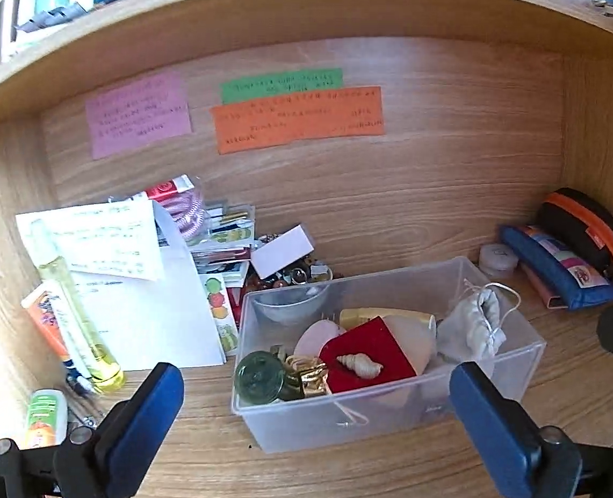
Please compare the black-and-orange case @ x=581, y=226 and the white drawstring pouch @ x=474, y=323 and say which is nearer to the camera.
That's the white drawstring pouch.
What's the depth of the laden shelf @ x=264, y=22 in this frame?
The laden shelf @ x=264, y=22 sits about 23.7 cm away.
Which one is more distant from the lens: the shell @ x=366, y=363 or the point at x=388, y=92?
That would be the point at x=388, y=92.
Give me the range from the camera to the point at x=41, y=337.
30.1 cm.
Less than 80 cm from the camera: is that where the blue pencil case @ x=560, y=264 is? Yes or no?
yes
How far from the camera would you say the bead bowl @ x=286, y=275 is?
That's 39.5 cm.
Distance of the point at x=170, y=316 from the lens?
The depth is 33.4 cm.
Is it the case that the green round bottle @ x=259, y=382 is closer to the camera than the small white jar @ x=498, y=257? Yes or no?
yes
